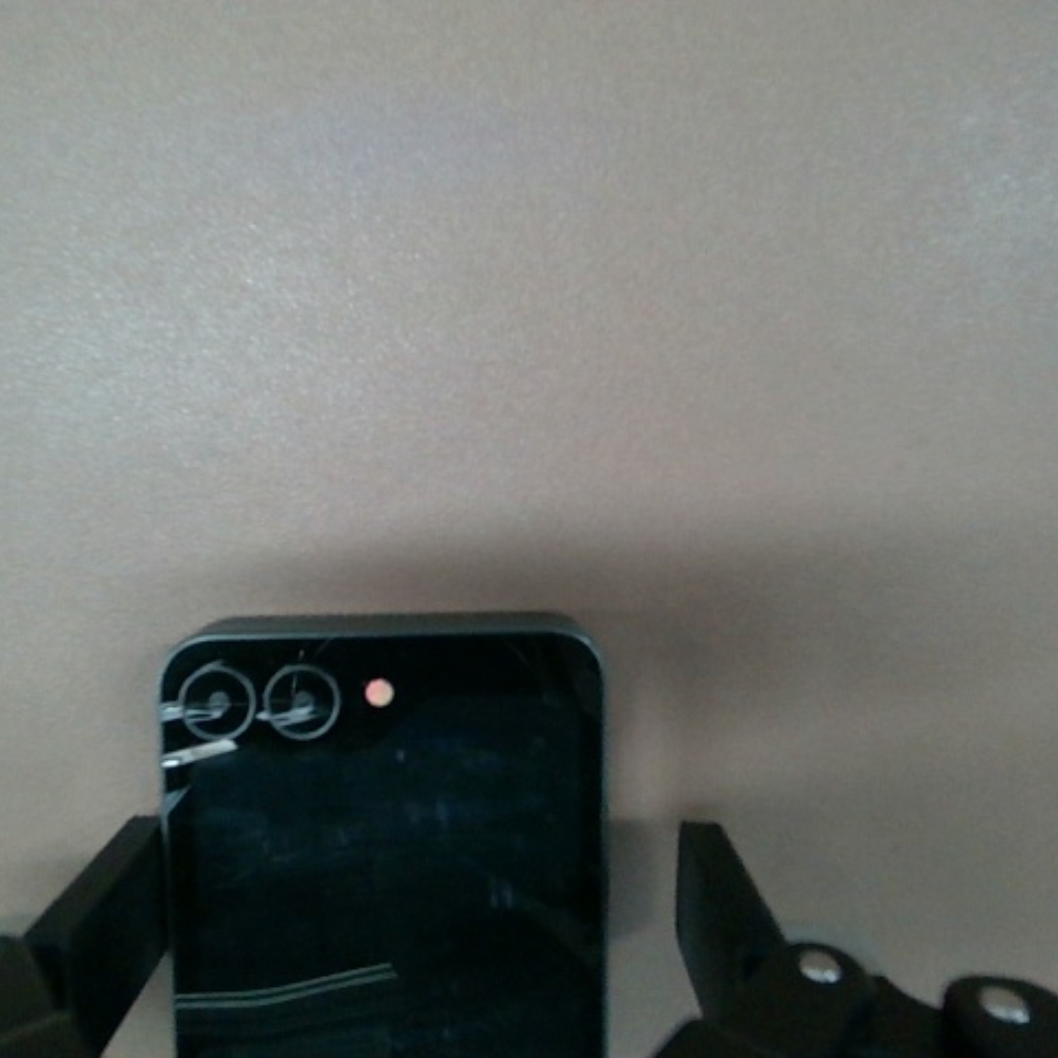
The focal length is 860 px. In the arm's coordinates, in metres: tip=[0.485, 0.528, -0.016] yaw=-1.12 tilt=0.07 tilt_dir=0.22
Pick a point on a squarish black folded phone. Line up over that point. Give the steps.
Squarish black folded phone: at (386, 761)
Where the gripper would land: (434, 842)
Gap right in the picture ~ -0.005 m
Gap up in the picture ~ 0.026 m
Picture right, in the arm's axes = (cos(yaw), sin(yaw)) = (cos(-1.12), sin(-1.12)) = (0.436, -0.900)
Picture up, in the arm's axes = (-sin(yaw), cos(yaw)) = (0.900, 0.436)
Move = gap right * picture right + gap up * picture up = -0.005 * (0.436, -0.900) + 0.026 * (0.900, 0.436) = (0.021, 0.016) m
Goal = tip + move = (0.485, 0.528) + (0.021, 0.016) = (0.506, 0.544) m
Length of the move = sqrt(0.021**2 + 0.016**2) = 0.026 m
Lined up to begin with (within 0.02 m)? 0.026 >= 0.02, so no
